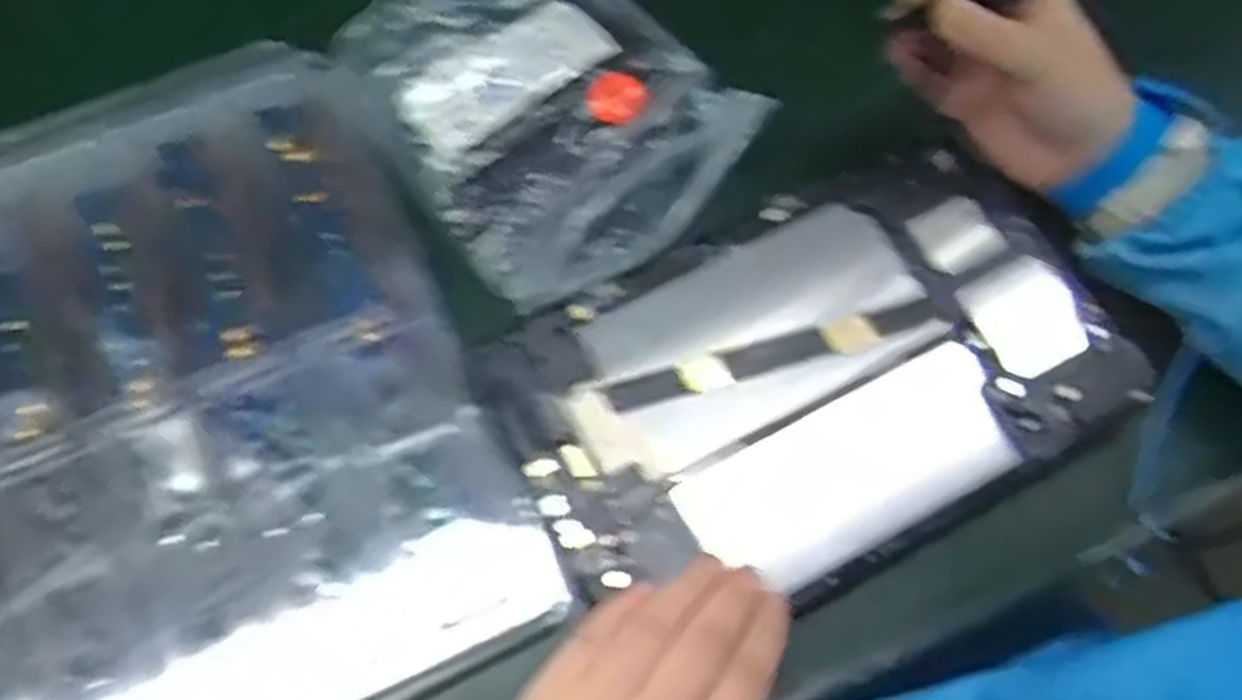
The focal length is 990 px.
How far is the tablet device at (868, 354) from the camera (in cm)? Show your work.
Edge pixels: (575, 596), (1152, 308)
Physical span ≈ 26.0 cm
Apparent span = √((1152 - 575)² + (596 - 308)²) = 645 px
Depth = focal length × physical span / apparent span = 990 × 26.0 / 645 = 39.9 cm
